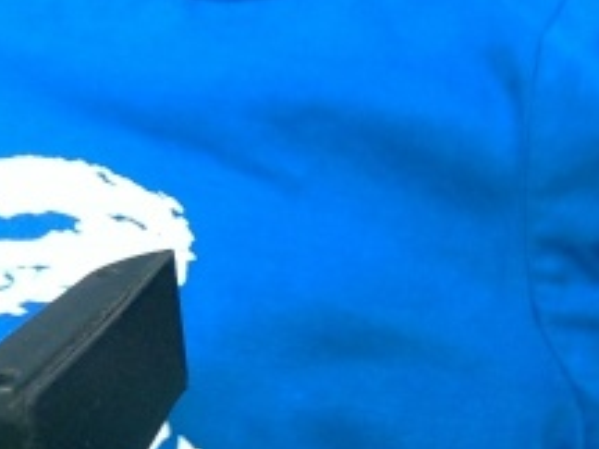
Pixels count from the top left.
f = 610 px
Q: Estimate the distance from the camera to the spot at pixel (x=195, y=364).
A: Its depth is about 12.7 cm.
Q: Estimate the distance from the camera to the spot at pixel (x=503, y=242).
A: Its depth is about 11.3 cm.
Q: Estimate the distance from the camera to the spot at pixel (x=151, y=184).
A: Its depth is about 15.5 cm.
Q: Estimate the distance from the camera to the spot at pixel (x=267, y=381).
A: Its depth is about 12.1 cm.
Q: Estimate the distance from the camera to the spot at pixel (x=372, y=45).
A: Its depth is about 15.9 cm.
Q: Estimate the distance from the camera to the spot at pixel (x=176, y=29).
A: Its depth is about 17.7 cm.
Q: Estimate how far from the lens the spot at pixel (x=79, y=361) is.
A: It's 6.9 cm away.
